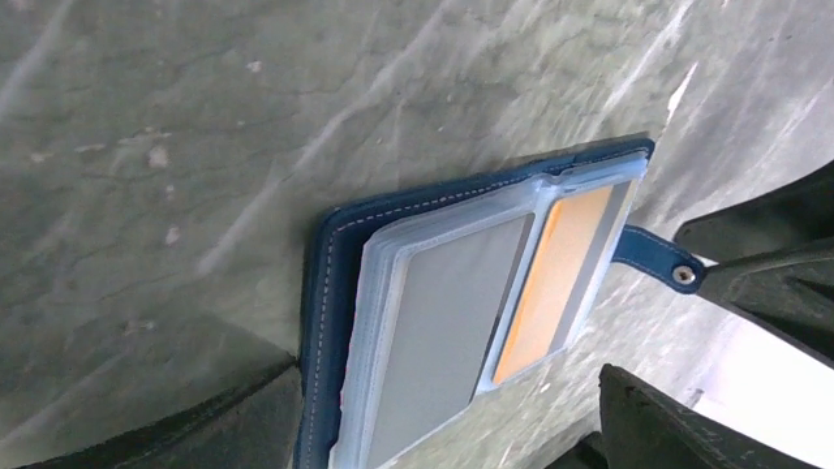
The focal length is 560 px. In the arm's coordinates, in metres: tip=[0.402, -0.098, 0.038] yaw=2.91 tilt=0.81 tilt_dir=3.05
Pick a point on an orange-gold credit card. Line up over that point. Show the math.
Orange-gold credit card: at (574, 216)
Where the gripper would land: (403, 341)
Error right in the picture ≈ 0.080 m
Error up in the picture ≈ 0.000 m
Picture right, in the arm's axes = (cos(yaw), sin(yaw)) = (cos(2.91), sin(2.91)) = (-0.973, 0.230)
Picture up, in the arm's axes = (-sin(yaw), cos(yaw)) = (-0.230, -0.973)
Move = error right × picture right + error up × picture up = 0.080 × (-0.973, 0.230) + 0.000 × (-0.230, -0.973) = (-0.078, 0.018) m
New position = tip + move = (0.402, -0.098) + (-0.078, 0.018) = (0.324, -0.080) m
Length of the move = √((-0.078)² + 0.018²) = 0.080 m
Lined up already (within 0.02 m)? 0.080 ≥ 0.02, so no
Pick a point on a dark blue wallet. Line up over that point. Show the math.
Dark blue wallet: at (352, 220)
Where the gripper would land: (403, 341)
Error right in the picture ≈ -0.005 m
Error up in the picture ≈ 0.040 m
Picture right, in the arm's axes = (cos(yaw), sin(yaw)) = (cos(2.91), sin(2.91)) = (-0.973, 0.230)
Picture up, in the arm's axes = (-sin(yaw), cos(yaw)) = (-0.230, -0.973)
Move = error right × picture right + error up × picture up = -0.005 × (-0.973, 0.230) + 0.040 × (-0.230, -0.973) = (-0.004, -0.040) m
New position = tip + move = (0.402, -0.098) + (-0.004, -0.040) = (0.398, -0.138) m
Length of the move = √((-0.004)² + (-0.040)²) = 0.040 m
Lined up already (within 0.02 m)? 0.040 ≥ 0.02, so no
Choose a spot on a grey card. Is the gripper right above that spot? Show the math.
Grey card: at (459, 275)
Where the gripper would land: (403, 341)
Error right in the picture ≈ 0.022 m
Error up in the picture ≈ 0.010 m
Picture right, in the arm's axes = (cos(yaw), sin(yaw)) = (cos(2.91), sin(2.91)) = (-0.973, 0.230)
Picture up, in the arm's axes = (-sin(yaw), cos(yaw)) = (-0.230, -0.973)
Move = error right × picture right + error up × picture up = 0.022 × (-0.973, 0.230) + 0.010 × (-0.230, -0.973) = (-0.024, -0.005) m
New position = tip + move = (0.402, -0.098) + (-0.024, -0.005) = (0.378, -0.103) m
Length of the move = √((-0.024)² + (-0.005)²) = 0.025 m
Lined up (within 0.02 m)? 0.025 ≥ 0.02, so no
